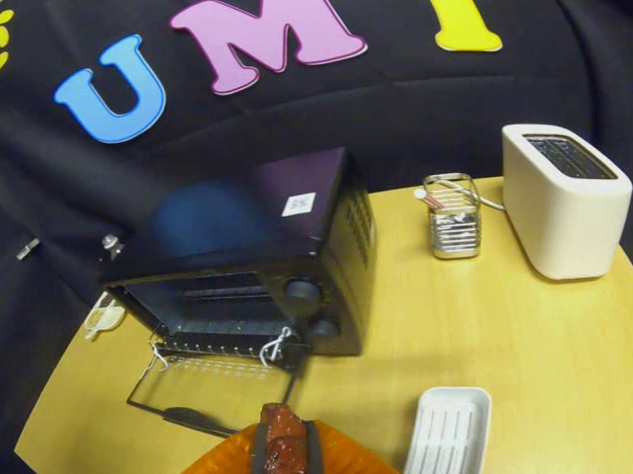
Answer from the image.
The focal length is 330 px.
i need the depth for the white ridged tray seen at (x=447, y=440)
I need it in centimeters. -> Looks like 23.4 centimeters.
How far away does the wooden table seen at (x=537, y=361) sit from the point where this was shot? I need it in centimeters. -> The depth is 28.1 centimeters.
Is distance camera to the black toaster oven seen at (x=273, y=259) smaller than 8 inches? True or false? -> false
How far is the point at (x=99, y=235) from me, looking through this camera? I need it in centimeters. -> It's about 93.1 centimeters away.
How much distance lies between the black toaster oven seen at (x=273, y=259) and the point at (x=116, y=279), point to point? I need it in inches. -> ~9.1 inches
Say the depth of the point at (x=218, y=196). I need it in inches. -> Somewhere near 17.4 inches.
